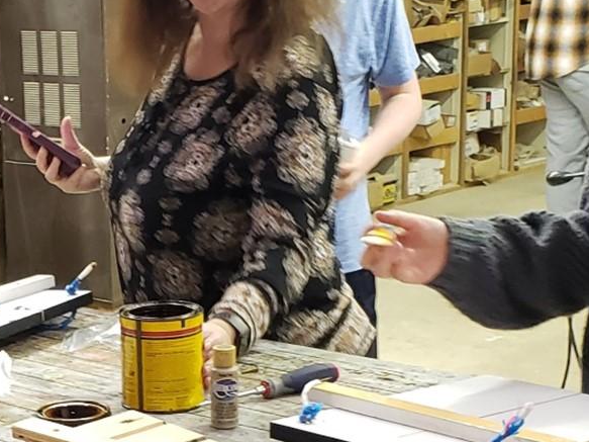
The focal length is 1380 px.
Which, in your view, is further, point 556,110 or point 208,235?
point 556,110

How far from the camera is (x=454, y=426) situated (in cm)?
170

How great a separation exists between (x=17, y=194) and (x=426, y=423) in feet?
12.0

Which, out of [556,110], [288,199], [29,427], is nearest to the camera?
[29,427]

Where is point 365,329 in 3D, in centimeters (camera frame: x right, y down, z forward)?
(13, 19, 243)

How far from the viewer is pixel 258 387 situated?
6.71 feet

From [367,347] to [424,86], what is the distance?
4.98 metres

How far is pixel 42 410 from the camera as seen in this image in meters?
1.91

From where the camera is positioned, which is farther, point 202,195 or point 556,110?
point 556,110

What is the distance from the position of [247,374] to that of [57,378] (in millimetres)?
293

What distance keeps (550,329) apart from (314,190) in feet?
11.1

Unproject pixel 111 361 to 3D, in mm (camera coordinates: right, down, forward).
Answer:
(-292, 225, 2230)

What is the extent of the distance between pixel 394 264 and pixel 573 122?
153 inches

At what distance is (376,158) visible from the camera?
10.2 ft

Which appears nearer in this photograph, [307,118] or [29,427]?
[29,427]

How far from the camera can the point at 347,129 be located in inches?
126

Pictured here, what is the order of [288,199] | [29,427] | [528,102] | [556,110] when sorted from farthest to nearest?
[528,102]
[556,110]
[288,199]
[29,427]

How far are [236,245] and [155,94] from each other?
344 millimetres

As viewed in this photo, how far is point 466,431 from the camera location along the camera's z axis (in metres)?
1.69

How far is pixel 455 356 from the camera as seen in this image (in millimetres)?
5082

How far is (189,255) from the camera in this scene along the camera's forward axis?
227cm

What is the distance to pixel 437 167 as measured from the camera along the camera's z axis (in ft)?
24.5

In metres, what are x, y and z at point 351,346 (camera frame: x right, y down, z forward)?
(0.10, 0.22, 2.39)
